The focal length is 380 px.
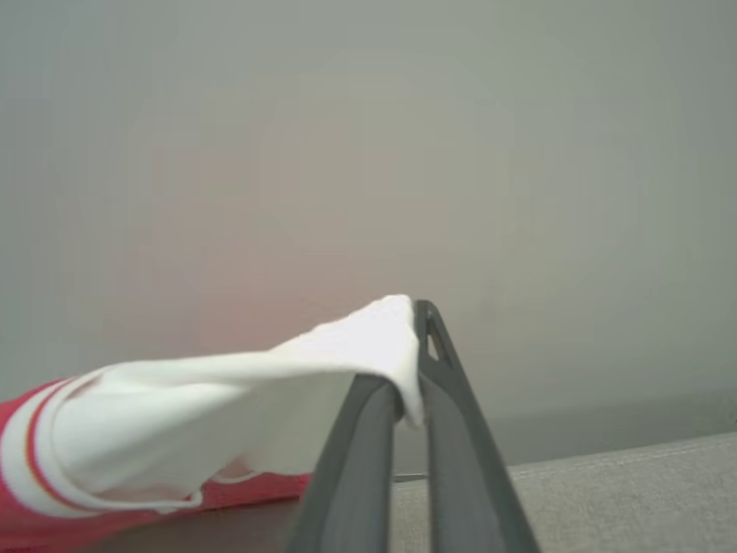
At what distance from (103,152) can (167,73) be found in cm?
8.6

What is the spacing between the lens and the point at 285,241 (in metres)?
0.325

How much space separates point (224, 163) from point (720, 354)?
51.3cm

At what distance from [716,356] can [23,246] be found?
2.241 ft

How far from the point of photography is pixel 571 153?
0.862ft

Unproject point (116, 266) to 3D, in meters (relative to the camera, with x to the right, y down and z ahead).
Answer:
(-0.227, -0.009, 0.352)

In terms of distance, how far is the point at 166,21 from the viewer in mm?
242

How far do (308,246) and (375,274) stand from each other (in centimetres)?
6.3

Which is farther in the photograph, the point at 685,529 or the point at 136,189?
the point at 136,189

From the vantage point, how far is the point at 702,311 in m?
0.331

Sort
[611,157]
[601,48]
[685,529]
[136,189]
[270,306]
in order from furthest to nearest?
[270,306], [136,189], [611,157], [601,48], [685,529]

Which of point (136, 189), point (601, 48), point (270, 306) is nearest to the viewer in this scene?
point (601, 48)

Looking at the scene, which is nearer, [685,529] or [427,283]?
[685,529]

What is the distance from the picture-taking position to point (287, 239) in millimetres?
324

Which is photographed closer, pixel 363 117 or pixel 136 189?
pixel 363 117

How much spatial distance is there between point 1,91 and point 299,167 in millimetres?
219

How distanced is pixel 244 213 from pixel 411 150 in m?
0.145

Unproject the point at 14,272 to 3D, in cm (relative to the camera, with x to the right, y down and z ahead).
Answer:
(-32.0, -0.4, 35.2)

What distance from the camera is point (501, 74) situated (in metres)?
0.239

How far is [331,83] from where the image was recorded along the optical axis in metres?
0.253

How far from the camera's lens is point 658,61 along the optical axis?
225mm

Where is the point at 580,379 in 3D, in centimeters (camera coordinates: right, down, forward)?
(22.8, 11.1, 38.7)

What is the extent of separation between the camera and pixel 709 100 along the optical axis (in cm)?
23.3
